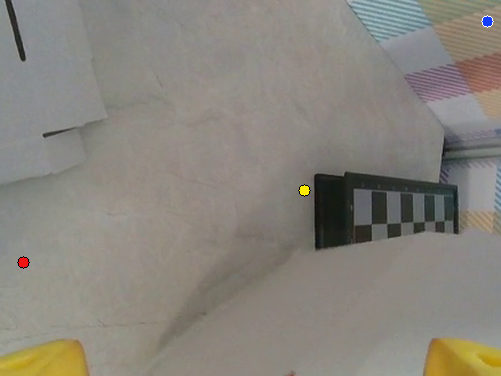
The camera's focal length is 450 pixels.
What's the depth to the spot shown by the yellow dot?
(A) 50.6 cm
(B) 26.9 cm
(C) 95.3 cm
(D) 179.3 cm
A

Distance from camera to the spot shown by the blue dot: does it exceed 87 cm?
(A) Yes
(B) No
B

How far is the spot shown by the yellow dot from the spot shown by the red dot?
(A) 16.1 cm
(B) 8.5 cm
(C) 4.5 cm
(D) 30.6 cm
D

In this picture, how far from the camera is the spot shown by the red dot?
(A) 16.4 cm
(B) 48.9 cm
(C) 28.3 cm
C

